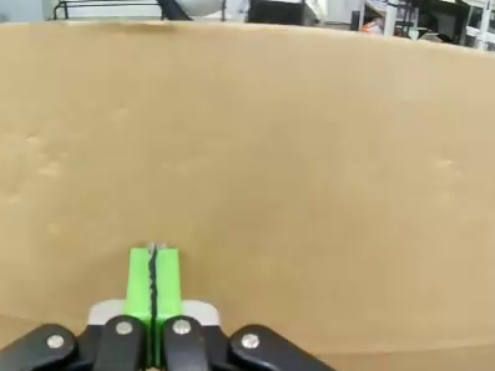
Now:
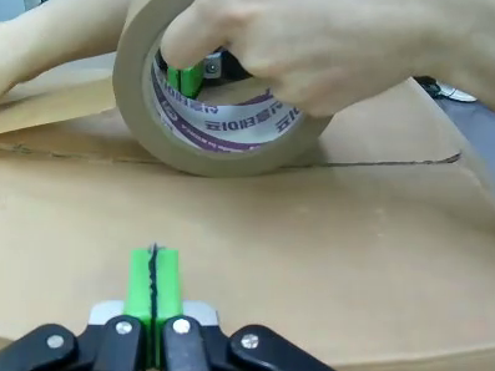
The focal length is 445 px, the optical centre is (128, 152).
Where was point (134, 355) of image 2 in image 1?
on the gripper
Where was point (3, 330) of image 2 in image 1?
hidden
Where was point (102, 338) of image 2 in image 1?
on the gripper
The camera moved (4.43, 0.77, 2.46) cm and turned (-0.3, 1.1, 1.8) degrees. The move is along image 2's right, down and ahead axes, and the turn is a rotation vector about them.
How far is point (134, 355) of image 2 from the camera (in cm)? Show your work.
In image 1: it moves with the camera, so can't triangulate
Depth ≈ 9.5 cm
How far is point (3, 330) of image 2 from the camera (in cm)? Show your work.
In image 1: hidden, so can't triangulate
Depth ≈ 15.1 cm
